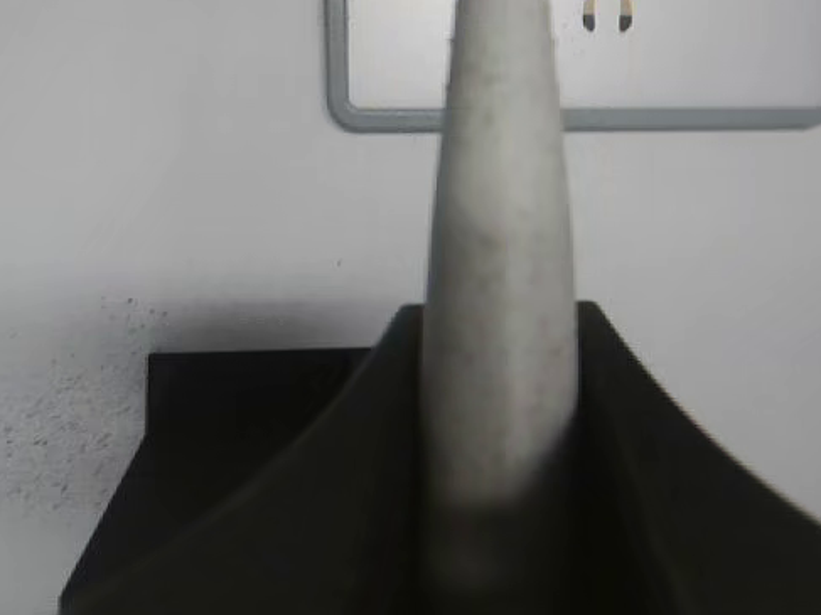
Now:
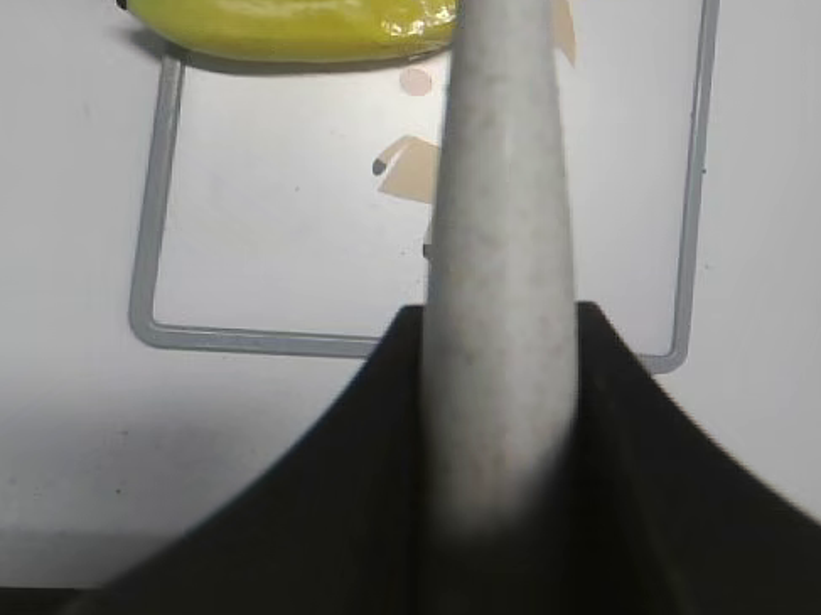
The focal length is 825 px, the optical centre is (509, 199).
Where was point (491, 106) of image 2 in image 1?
moved
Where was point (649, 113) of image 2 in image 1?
out of view
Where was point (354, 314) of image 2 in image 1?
hidden
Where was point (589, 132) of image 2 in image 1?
out of view
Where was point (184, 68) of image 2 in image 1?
out of view
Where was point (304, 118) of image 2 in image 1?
out of view
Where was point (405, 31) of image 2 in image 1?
out of view
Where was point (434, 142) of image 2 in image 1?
out of view
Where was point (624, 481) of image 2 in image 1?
on the gripper
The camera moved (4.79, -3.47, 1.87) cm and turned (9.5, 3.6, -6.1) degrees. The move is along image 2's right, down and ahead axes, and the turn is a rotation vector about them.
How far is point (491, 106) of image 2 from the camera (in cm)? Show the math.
Match in image 1: it moved, so can't triangulate
Depth by eye ≈ 10.3 cm
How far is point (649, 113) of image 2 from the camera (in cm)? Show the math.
Match in image 1: out of view, so can't triangulate
Depth by eye ≈ 35.4 cm
